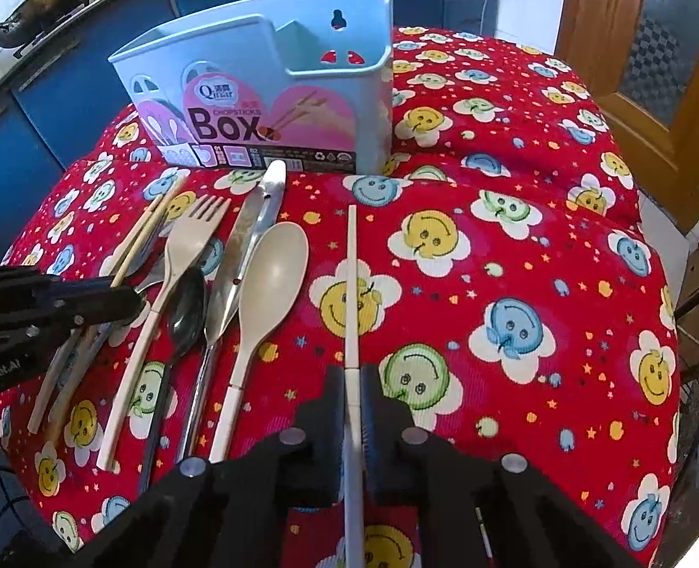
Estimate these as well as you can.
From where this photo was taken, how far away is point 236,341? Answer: 13.9 centimeters
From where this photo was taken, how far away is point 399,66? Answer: 26.1 centimeters
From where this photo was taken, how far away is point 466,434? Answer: 10.8 centimeters
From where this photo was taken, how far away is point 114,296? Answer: 13.3 centimeters
